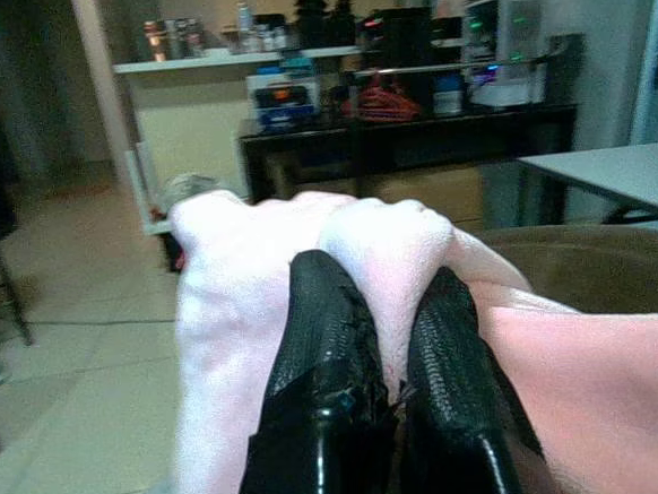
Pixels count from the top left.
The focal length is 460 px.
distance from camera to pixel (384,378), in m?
0.066
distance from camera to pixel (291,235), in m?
0.123
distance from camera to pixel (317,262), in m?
0.084
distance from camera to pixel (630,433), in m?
0.084
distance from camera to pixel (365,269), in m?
0.077
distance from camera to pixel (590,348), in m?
0.087
